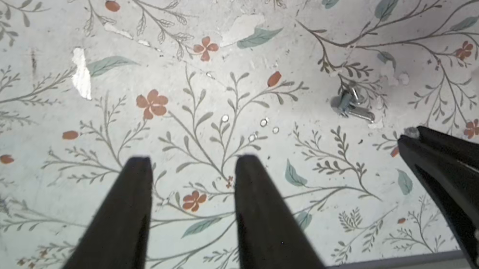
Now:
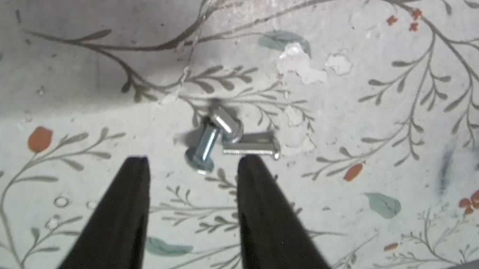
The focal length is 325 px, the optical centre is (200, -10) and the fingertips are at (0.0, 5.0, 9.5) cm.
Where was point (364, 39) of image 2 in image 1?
[417, 68]
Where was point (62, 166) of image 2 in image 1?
[275, 99]
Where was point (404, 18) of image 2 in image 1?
[434, 62]
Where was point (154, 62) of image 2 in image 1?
[335, 51]
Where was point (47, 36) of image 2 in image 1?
[303, 25]
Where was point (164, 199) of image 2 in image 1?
[307, 138]
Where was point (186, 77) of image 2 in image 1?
[344, 64]
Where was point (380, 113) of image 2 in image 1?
[415, 114]
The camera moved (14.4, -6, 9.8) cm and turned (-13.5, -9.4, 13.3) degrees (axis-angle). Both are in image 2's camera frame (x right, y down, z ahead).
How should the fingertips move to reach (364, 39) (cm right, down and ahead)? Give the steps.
Same point in image 1: (417, 68)
Lens distortion: small
Corrected for the turn = (417, 68) rotated by (13.5, 9.4, -13.3) degrees = (506, -69)
Shift in x = 506 − 364 = 142 px
Pixels from centre = 506 − 200 = 306 px
Depth = (focal length × move right − pixels from centre × move ahead) ÷ shift = (325 × 14.4 − 306 × 9.8) ÷ 142 = (4680 − 2998.8) ÷ 142 = 1681.2 ÷ 142 = 11.8 cm
Right of the camera = (x − centre x) × depth ÷ focal length = (364 − 200) × 11.8 ÷ 325 = 6.0 cm
Down from the camera = (y − centre y) × depth ÷ focal length = (39 − (-10)) × 11.8 ÷ 325 = 1.8 cm
From the fingertips = (right, down, depth) − fingertips = (6.0, 1.8, 11.8) − (0.0, 5.0, 9.5) = (6.0, -3.2, 2.3) cm
Between the fingers? no
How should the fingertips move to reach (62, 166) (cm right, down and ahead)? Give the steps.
Same point in image 1: (275, 99)
Lens distortion: small
Corrected for the turn = (275, 99) rotated by (13.5, 9.4, -13.3) degrees = (344, -3)
Shift in x = 344 − 62 = 282 px
Pixels from centre = 344 − 200 = 144 px
Depth = (focal length × move right − pixels from centre × move ahead) ÷ shift = (325 × 14.4 − 144 × 9.8) ÷ 282 = (4680 − 1411.2) ÷ 282 = 3268.8 ÷ 282 = 11.6 cm
Right of the camera ≈ -4.9 cm
Down from the camera ≈ 5.9 cm
From the fingertips = (right, down, depth) − fingertips = (-4.9, 5.9, 11.6) − (0.0, 5.0, 9.5) = (-4.9, 0.9, 2.1) cm
Between the fingers? maybe
